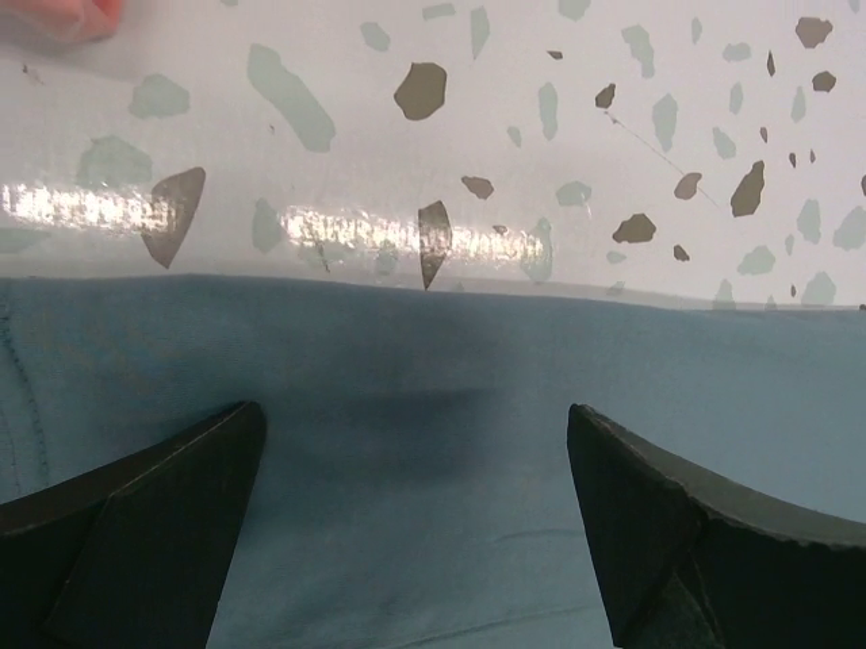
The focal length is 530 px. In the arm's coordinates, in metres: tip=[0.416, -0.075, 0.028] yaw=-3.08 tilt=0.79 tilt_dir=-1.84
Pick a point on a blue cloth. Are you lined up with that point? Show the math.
Blue cloth: at (413, 519)
Going straight down, the gripper lands at: (397, 402)
Gap right in the picture ~ 0.006 m
Gap up in the picture ~ -0.039 m
Picture right, in the arm's axes = (cos(yaw), sin(yaw)) = (cos(-3.08), sin(-3.08)) = (-0.998, -0.062)
Picture up, in the arm's axes = (-sin(yaw), cos(yaw)) = (0.062, -0.998)
Move = gap right * picture right + gap up * picture up = 0.006 * (-0.998, -0.062) + (-0.039) * (0.062, -0.998) = (-0.008, 0.039) m
New position = tip + move = (0.416, -0.075) + (-0.008, 0.039) = (0.408, -0.036) m
Length of the move = sqrt((-0.008)**2 + 0.039**2) = 0.040 m
Lined up (within 0.02 m)? 0.040 >= 0.02, so no
